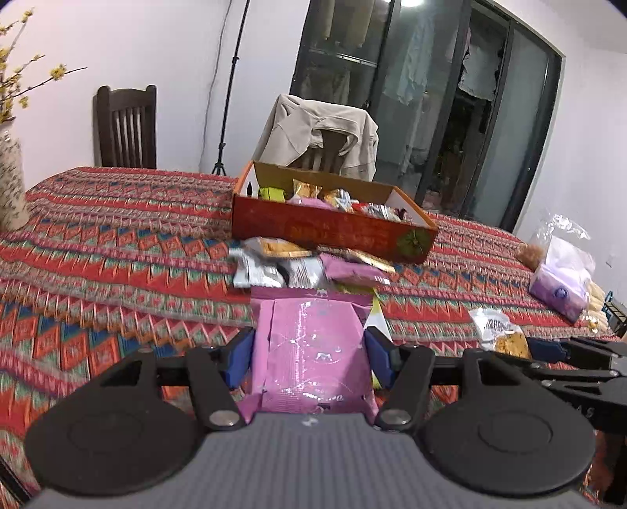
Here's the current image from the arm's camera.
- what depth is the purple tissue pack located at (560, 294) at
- Roughly 42.2 cm
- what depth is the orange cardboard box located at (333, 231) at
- Roughly 43.6 cm
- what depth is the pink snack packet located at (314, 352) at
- Roughly 13.0 cm
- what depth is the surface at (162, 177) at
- Roughly 60.6 cm
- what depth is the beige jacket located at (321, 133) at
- Roughly 126.0 cm
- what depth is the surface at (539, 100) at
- Roughly 177.7 cm
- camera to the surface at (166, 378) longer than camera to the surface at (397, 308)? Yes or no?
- No
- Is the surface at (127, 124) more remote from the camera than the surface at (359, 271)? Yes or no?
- Yes
